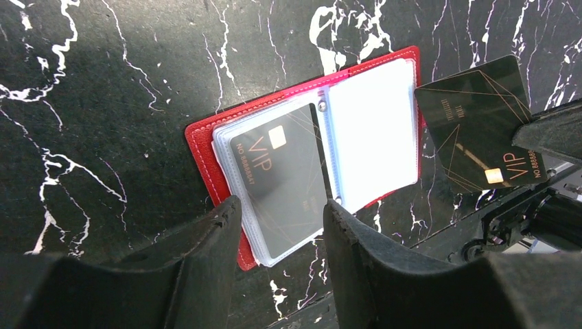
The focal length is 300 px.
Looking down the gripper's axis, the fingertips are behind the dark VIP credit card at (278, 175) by 2.3 cm.
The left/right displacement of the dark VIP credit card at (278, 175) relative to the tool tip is 0.2 cm to the left.
